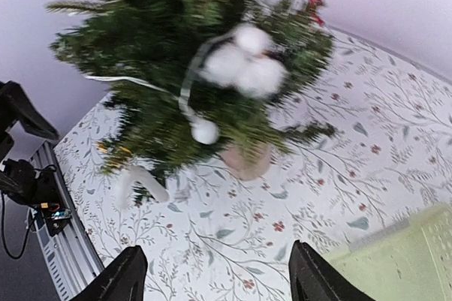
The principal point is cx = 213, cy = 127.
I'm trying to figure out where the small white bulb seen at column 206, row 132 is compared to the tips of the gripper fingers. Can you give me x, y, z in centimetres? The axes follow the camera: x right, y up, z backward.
(-0.6, 4.9, -7.0)
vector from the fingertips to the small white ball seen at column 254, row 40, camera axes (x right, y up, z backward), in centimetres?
(2.8, 11.5, -8.2)
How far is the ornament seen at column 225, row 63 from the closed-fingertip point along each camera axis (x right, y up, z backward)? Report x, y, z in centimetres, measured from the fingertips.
(0.7, 9.6, -7.9)
